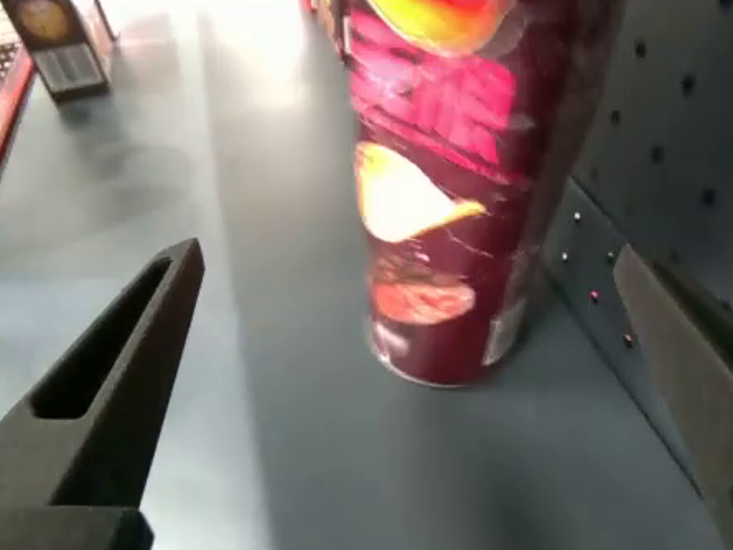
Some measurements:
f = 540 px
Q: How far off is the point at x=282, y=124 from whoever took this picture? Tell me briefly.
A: 15.9 in or so.
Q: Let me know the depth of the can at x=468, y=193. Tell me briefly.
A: Approximately 6.3 in.
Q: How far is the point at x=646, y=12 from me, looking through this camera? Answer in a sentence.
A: I'd estimate 7.2 in.
